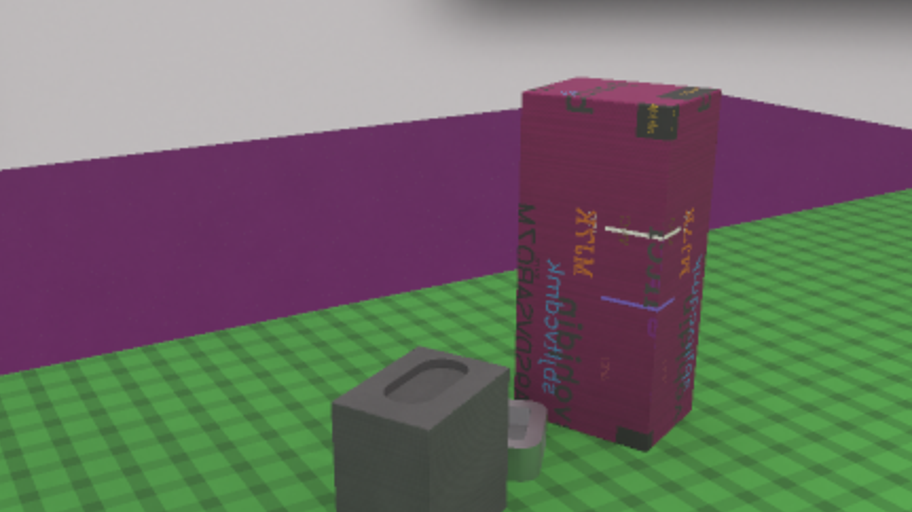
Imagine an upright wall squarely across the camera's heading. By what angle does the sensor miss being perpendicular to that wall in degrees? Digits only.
72

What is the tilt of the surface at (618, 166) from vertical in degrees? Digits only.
0

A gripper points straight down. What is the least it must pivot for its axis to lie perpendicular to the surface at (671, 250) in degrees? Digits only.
90

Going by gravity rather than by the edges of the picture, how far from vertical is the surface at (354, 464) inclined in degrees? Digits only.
0

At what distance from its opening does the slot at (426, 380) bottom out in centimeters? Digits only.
0.5

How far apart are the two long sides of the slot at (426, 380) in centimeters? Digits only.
2.4

